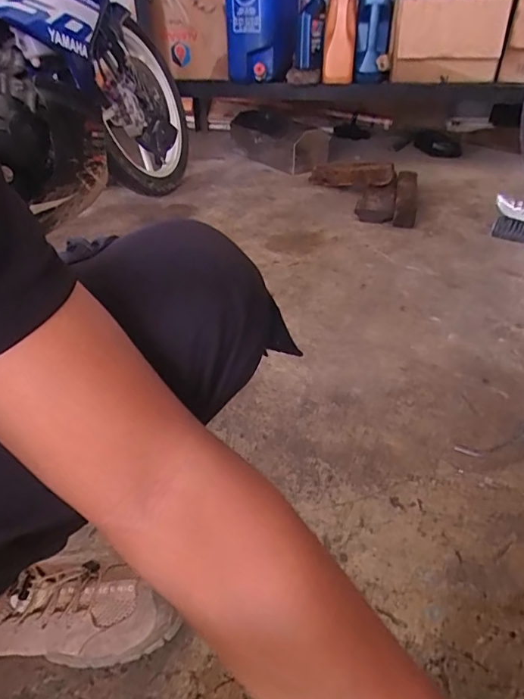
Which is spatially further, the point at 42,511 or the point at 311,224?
the point at 311,224

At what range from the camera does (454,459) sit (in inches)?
26.75

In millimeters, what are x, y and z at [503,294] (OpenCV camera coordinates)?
(546, -124, 1062)

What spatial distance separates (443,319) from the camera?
956mm

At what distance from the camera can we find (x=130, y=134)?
4.402ft

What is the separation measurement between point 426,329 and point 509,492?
0.367 meters

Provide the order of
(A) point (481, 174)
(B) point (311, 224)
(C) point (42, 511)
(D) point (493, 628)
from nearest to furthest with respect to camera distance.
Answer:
(C) point (42, 511), (D) point (493, 628), (B) point (311, 224), (A) point (481, 174)

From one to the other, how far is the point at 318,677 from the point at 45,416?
0.175 meters

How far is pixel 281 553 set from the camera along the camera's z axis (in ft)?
0.768

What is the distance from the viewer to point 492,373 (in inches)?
32.46

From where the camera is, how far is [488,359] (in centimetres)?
86.2

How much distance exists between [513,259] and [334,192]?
1.942ft

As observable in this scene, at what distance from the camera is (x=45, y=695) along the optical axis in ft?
1.521

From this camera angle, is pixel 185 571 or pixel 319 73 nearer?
pixel 185 571

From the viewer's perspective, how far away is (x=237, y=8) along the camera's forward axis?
4.526 feet

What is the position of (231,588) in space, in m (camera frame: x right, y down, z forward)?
(-0.015, 0.118, 0.234)

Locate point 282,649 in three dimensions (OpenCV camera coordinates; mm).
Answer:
(10, 142, 225)

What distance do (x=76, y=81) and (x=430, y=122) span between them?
1.319m

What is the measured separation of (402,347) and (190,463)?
711 millimetres

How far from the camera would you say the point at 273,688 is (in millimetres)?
233

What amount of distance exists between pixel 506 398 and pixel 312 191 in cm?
96.9

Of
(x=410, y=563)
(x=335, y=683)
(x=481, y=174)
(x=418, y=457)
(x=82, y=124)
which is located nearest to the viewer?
(x=335, y=683)

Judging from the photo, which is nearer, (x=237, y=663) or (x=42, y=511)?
(x=237, y=663)
